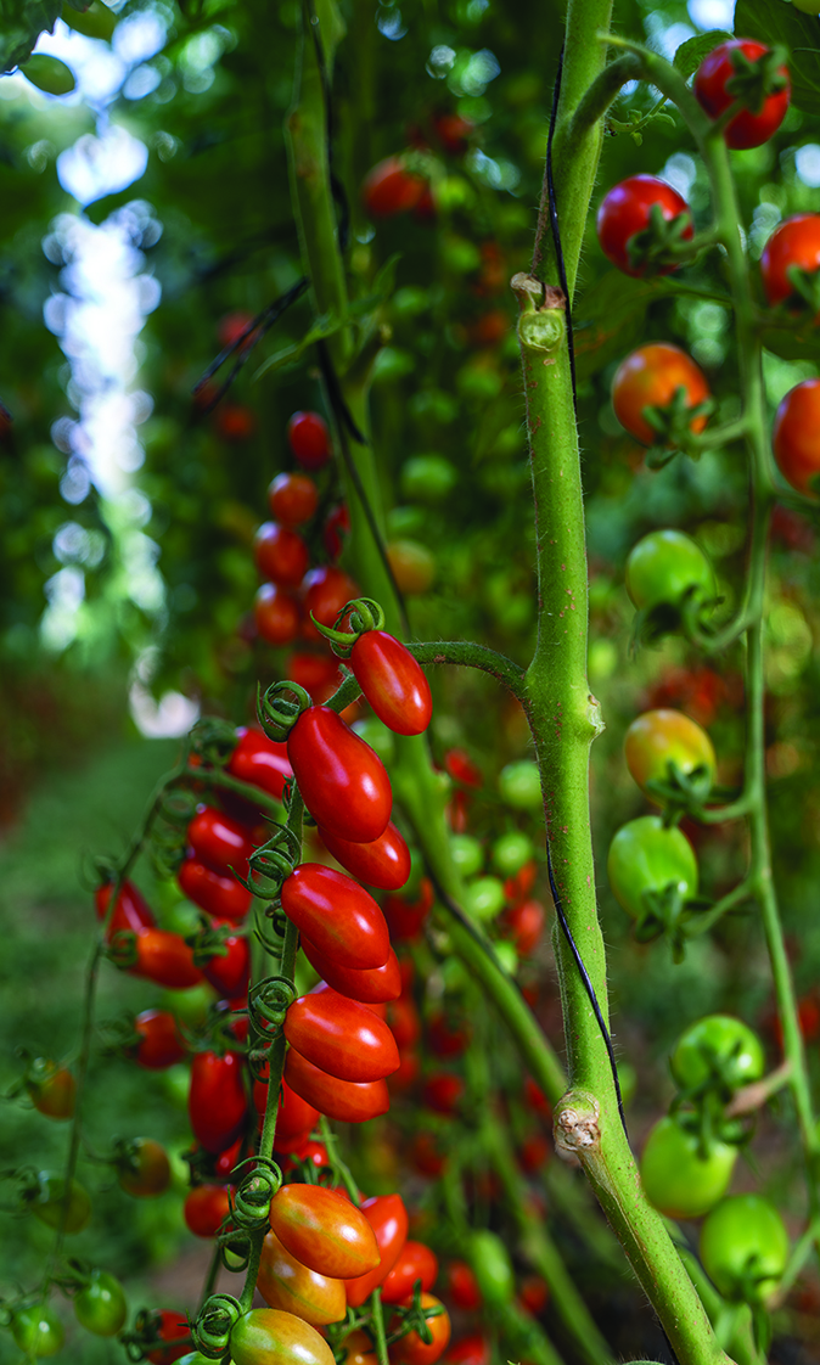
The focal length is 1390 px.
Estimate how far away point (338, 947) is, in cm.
44.2
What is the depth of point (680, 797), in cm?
44.3
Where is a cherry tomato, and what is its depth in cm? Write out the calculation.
Location: (324, 1230)
Edges: (274, 1195), (375, 1267)
Size in the image = sqrt((375 - 274)^2 + (1267 - 1195)^2) = 124 px
True size ≈ 3.9 cm
Depth = focal length * true size / size in the image = 1390 * 3.9 / 124 = 43.7 cm
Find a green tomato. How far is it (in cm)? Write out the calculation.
Location: (684, 1172)
Edges: (649, 1138), (717, 1201)
Size in the image = sqrt((717 - 649)^2 + (1201 - 1138)^2) = 93 px
True size ≈ 2.9 cm
Depth = focal length * true size / size in the image = 1390 * 2.9 / 93 = 43.3 cm
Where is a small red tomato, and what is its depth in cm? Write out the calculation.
Location: (725, 97)
Edges: (715, 48), (763, 142)
Size in the image = sqrt((763 - 715)^2 + (142 - 48)^2) = 106 px
True size ≈ 3.3 cm
Depth = focal length * true size / size in the image = 1390 * 3.3 / 106 = 43.3 cm
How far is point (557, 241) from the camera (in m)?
0.455
